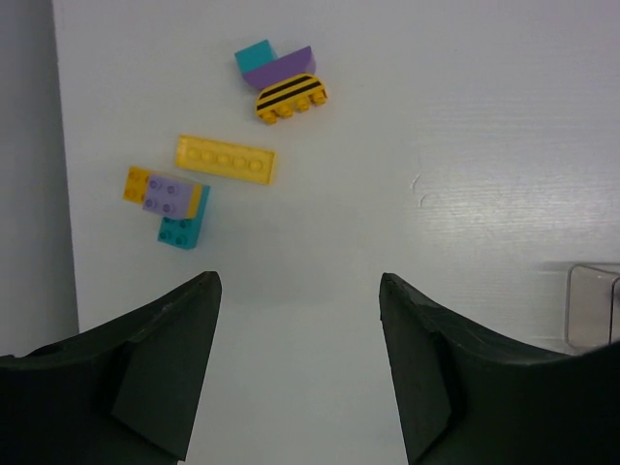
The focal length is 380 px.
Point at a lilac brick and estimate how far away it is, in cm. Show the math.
Position in the image: (297, 62)
Endpoints: (250, 84), (313, 58)
Apparent span = sqrt((313 - 250)^2 + (84 - 58)^2) = 68 px
True span: about 5.7 cm
Depth = focal length * true span / apparent span = 380 * 5.7 / 68 = 31.9 cm
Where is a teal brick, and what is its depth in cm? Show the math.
Position in the image: (257, 55)
Endpoints: (238, 64), (271, 49)
Apparent span = sqrt((271 - 238)^2 + (64 - 49)^2) = 36 px
True span: about 3.1 cm
Depth = focal length * true span / apparent span = 380 * 3.1 / 36 = 32.7 cm
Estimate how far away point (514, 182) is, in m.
0.330
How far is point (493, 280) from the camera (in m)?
0.340
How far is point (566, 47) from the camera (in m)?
0.314
